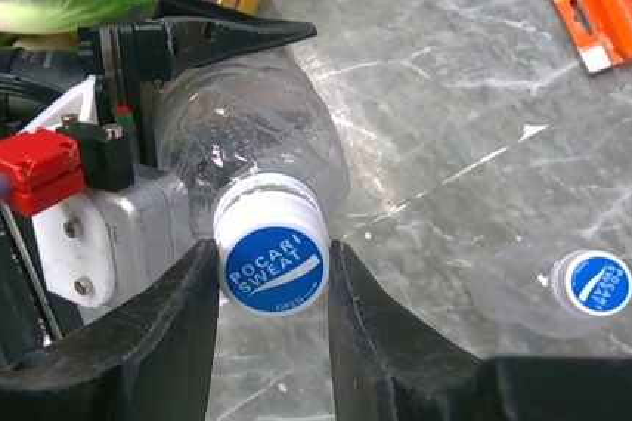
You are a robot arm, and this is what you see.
If a depth image from this camera shows near things brighter, would the cap at [270, 232] appear darker than the bottle at [553, 284]? Answer in JSON.
=> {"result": "no"}
To make the cap at [270, 232]'s bounding box enclose the bottle at [553, 284] as well, do you extend it on the left or right side? Answer in JSON.
=> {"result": "right"}
If a portrait-mode effect kept the foreground crisp and blurred the background, which of the bottle at [553, 284] or the cap at [270, 232] would end up blurrier? Answer in JSON.
=> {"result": "the bottle"}
If the bottle at [553, 284] and the cap at [270, 232] traded places, would the cap at [270, 232] end up to the right or left of the bottle at [553, 284]? Answer in JSON.
=> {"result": "right"}
